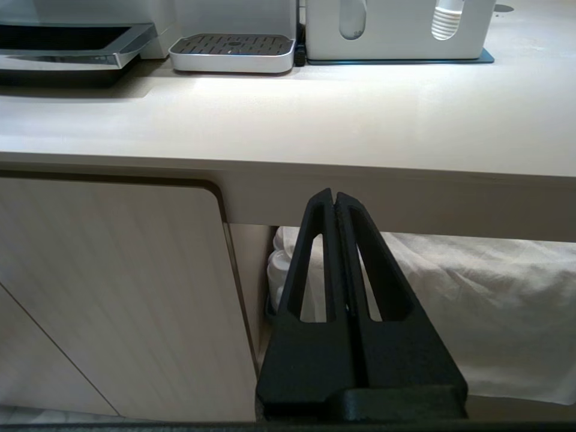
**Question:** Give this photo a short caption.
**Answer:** Gripper in front of a countertop

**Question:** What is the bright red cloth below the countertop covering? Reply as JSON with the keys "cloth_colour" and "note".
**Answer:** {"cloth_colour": "white", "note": "The cloth below the countertop is white, not bright red, and what it may be covering can't be seen."}

**Question:** Would you say the cabinet @ <66, 288> or the spot at <22, 339> is farther from the camera? Reply in plain English.
**Answer:** The spot at <22, 339>, I'd say.

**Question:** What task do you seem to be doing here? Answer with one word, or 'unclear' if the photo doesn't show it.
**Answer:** Unclear

